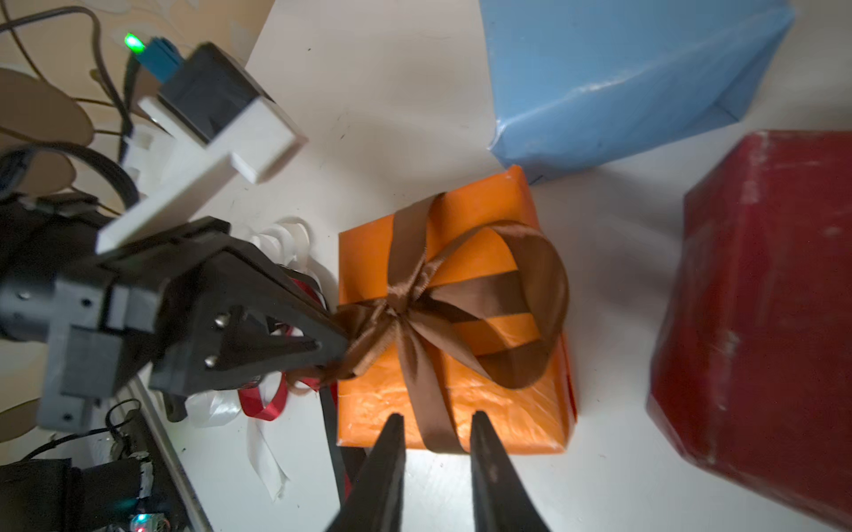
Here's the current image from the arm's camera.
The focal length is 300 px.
Please report the distance between the fingertips and the brown ribbon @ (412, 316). approx. 6.7cm
How much lateral travel brings the tool tip in line with the dark red box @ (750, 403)? right: 11.4cm
what's the forward distance to the dark red box from the fingertips along the gripper's pointing direction approx. 1.3cm
